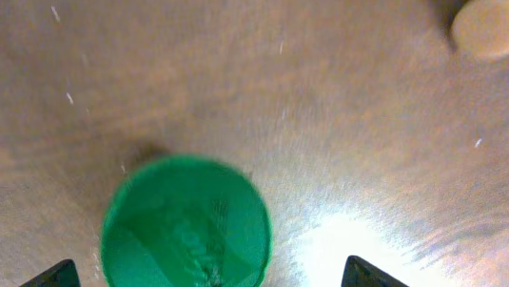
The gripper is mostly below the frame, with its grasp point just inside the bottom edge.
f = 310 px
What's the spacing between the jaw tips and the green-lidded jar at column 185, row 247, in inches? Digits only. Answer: 1.1
